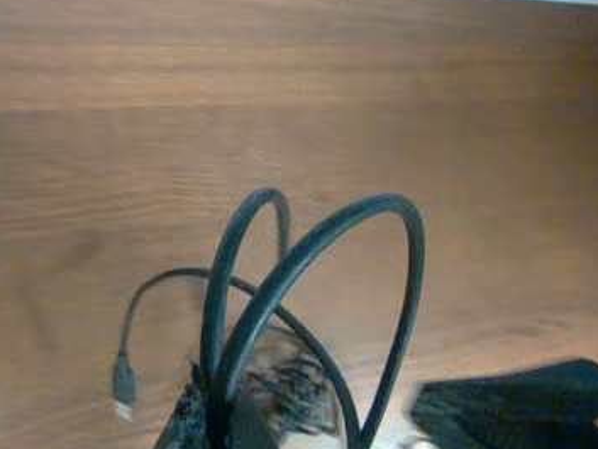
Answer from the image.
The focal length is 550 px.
**Question:** Check: point (95, 226) nearer than 100 cm to camera? Yes or no?
**Answer:** Yes.

**Question:** Work out how far point (94, 415) is from the camera's viewpoint. I need it in cm.
**Answer:** Roughly 38.0 cm.

**Question:** Which is further into the scene, point (46, 87) or point (202, 92)?
**Answer:** Point (202, 92).

**Question:** Is point (348, 2) nearer to the camera than point (295, 185), or the other way round?
**Answer:** Point (295, 185).

**Question:** how far apart point (348, 2) and point (295, 185)
I need it in cm.
**Answer:** Roughly 24.3 cm.

**Question:** I need to know: is point (466, 253) over 45 cm from the camera? Yes or no?
**Answer:** Yes.

**Question:** What's the length of the vector from point (46, 87) to point (95, 226) in cm?
**Answer:** Roughly 12.4 cm.

**Question:** what's the real distance point (202, 92) to point (466, 253)
I need it in cm.
**Answer:** Roughly 32.0 cm.

